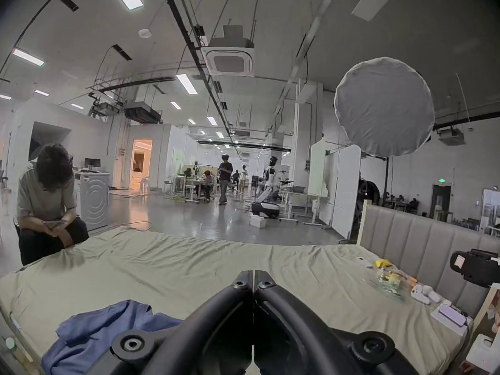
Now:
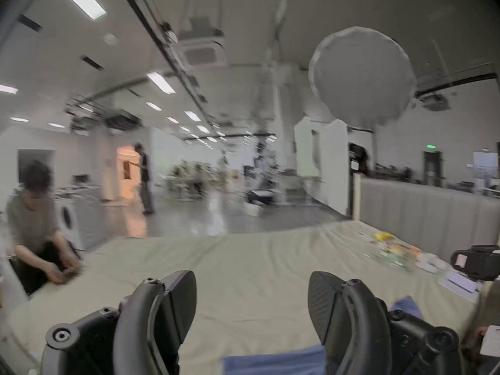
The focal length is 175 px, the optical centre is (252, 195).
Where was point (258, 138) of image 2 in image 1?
[273, 151]
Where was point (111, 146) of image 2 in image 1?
[127, 136]
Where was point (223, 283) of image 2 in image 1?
[220, 286]
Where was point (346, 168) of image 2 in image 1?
[354, 192]
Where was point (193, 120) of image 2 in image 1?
[212, 124]
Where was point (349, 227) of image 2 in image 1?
[350, 251]
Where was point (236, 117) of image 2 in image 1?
[254, 128]
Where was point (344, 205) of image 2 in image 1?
[347, 229]
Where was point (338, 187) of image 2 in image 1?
[345, 210]
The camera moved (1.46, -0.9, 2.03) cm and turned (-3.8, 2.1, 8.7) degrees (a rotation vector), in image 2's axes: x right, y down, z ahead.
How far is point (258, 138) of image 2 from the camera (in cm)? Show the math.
Same point in image 1: (273, 151)
Lens distortion: small
Without the rotation = (273, 151) rotated by (3.8, -2.1, -8.7) degrees = (259, 136)
Disparity in y = 136 − 138 = -2 px, too small to triangulate
Depth by eye ≈ 790.1 cm
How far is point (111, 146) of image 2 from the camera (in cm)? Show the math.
Same point in image 1: (127, 136)
Lens distortion: too large to triangulate
Depth by eye ≈ 567.6 cm
